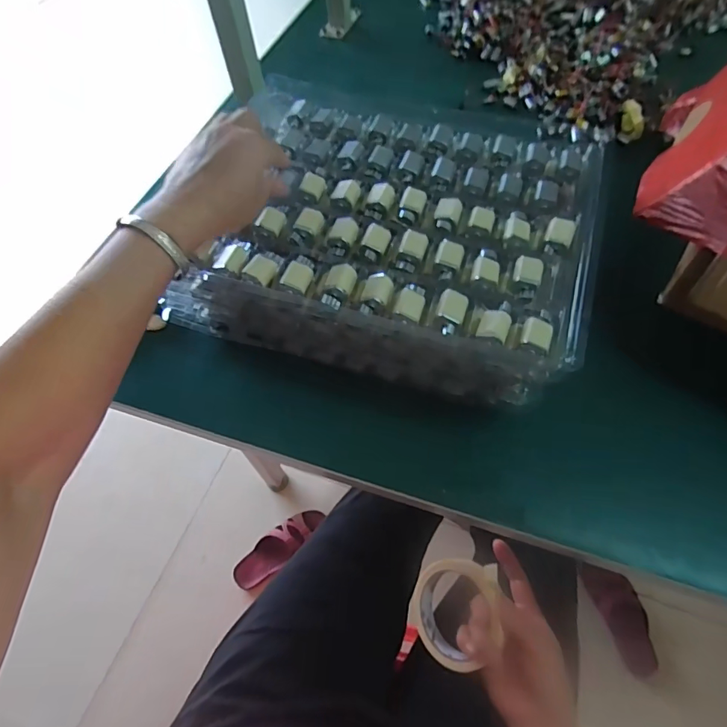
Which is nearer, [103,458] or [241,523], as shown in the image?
[103,458]

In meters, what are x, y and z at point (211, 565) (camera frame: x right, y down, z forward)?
(-0.353, 0.470, 1.059)

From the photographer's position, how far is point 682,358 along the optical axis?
1.623ft

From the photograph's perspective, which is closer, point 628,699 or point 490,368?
point 490,368

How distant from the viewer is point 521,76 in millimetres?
658

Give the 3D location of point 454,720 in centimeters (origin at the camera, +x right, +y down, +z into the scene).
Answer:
(8.0, 31.4, 40.1)

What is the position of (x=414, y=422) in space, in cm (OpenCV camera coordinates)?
(5.6, 6.4, 49.5)

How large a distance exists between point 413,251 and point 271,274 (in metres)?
0.114

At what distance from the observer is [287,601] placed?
467 millimetres

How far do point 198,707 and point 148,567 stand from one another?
629 mm

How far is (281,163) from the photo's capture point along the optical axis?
0.397m

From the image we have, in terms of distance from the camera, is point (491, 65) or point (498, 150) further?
point (491, 65)

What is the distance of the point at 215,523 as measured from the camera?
1071 millimetres

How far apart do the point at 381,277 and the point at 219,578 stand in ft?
3.202

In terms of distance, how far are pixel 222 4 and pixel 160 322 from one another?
1.184ft

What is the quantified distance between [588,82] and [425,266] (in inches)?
17.19

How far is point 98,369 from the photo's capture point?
28.9 cm

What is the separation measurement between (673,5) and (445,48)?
0.369 m

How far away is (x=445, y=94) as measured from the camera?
66.4cm

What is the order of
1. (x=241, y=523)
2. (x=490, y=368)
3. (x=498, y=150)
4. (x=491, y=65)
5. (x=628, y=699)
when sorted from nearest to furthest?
(x=490, y=368), (x=498, y=150), (x=491, y=65), (x=628, y=699), (x=241, y=523)

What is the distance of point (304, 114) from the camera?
0.470m

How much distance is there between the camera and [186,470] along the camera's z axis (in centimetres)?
99.2

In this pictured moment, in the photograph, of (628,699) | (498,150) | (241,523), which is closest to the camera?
(498,150)
